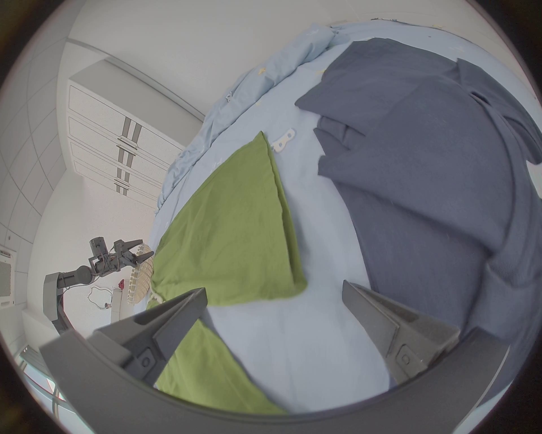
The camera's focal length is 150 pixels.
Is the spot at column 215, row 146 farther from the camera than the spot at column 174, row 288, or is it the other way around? spot at column 215, row 146
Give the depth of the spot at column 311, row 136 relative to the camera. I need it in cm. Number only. 16.5
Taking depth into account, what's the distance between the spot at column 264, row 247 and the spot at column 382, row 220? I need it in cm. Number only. 10.0
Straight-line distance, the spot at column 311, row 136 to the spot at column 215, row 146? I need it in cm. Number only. 43.1
